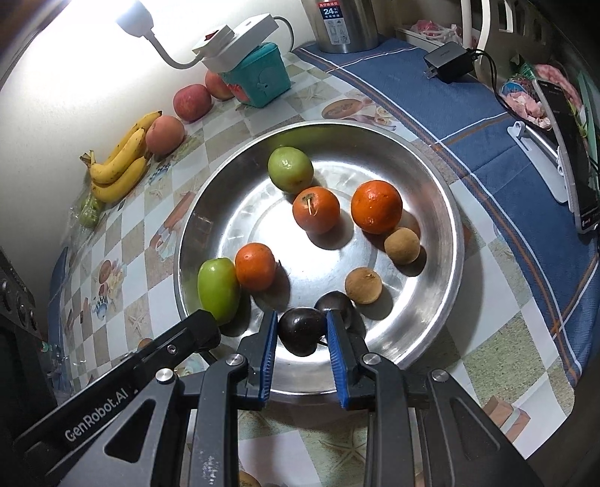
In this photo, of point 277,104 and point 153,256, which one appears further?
point 277,104

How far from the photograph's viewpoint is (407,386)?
67 mm

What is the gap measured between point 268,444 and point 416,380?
5.76 inches

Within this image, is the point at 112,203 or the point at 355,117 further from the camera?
the point at 112,203

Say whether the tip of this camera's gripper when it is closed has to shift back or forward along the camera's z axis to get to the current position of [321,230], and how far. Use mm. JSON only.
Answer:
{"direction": "forward", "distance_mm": 42}

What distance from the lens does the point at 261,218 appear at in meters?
0.213

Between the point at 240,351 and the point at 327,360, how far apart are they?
0.283ft

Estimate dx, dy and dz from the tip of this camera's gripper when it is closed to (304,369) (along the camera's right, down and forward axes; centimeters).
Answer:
(0.3, 4.2, 2.0)

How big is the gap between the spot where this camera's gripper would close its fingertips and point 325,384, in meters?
0.045

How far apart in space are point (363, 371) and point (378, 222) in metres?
0.102

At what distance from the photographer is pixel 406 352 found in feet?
0.369

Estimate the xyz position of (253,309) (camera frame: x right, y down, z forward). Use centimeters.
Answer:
(-3.8, 4.3, 18.6)

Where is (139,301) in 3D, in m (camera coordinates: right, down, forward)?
(-0.202, 0.056, 0.237)

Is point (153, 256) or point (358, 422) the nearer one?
point (358, 422)

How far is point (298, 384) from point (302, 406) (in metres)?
0.034

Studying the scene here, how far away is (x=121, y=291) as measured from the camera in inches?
10.17

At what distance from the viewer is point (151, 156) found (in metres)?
0.358

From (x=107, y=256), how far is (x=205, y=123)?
11.34 inches

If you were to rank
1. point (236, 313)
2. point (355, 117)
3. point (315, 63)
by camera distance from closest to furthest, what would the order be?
point (236, 313) < point (355, 117) < point (315, 63)

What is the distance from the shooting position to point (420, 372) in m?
0.130

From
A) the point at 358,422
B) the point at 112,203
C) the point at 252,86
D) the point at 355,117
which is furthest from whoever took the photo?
the point at 112,203

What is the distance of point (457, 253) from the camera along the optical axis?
0.118 metres

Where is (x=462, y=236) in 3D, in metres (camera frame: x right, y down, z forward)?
(0.106, -0.014, 0.120)

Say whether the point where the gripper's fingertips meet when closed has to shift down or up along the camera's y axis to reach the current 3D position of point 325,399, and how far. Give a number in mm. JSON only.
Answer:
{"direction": "down", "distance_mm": 47}

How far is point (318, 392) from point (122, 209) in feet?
1.379

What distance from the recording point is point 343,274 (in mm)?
172

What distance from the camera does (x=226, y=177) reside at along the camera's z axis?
21.3cm
